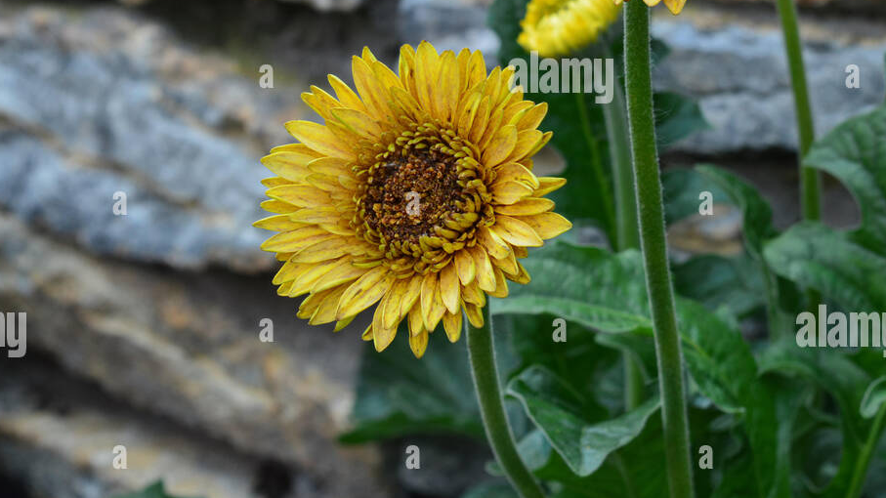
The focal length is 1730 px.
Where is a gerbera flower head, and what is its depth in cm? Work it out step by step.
Pixel: (408, 194)
Endpoints: (299, 313), (510, 70)
Size in pixels = √((510 - 299)² + (313 - 70)²) = 322 px
Actual size ≈ 8.6 cm
Depth = focal length · actual size / size in pixels = 1730 · 8.6 / 322 = 46.2 cm
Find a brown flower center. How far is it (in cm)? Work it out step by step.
Pixel: (422, 194)
Endpoints: (378, 242), (467, 147)
Size in pixels = √((467 - 378)² + (242 - 147)²) = 130 px
Actual size ≈ 3.5 cm
Depth = focal length · actual size / size in pixels = 1730 · 3.5 / 130 = 46.6 cm
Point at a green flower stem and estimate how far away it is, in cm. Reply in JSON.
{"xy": [657, 251], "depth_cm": 47.7}
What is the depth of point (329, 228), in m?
0.464
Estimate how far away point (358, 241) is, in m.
0.465
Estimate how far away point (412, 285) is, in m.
0.458
